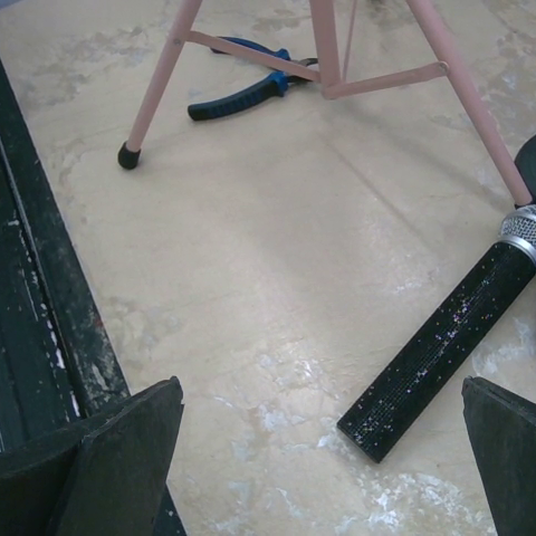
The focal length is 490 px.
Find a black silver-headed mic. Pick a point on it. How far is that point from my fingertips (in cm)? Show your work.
Where the fingertips would meet: at (321, 393), depth ≈ 14.6 cm
Black silver-headed mic: at (374, 423), depth ≈ 31.7 cm
Ahead = object depth − fingertip depth = 31.7 − 14.6 = 17.1 cm
Right of the fingertips ≈ 3.2 cm
Down from the fingertips ≈ 6.2 cm
Total distance = √(ahead² + right² + down²) = √(17.1² + 3.2² + 6.2²) = 18.5 cm
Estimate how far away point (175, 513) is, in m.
0.336
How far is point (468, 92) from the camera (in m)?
0.353
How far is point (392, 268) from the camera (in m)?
0.410
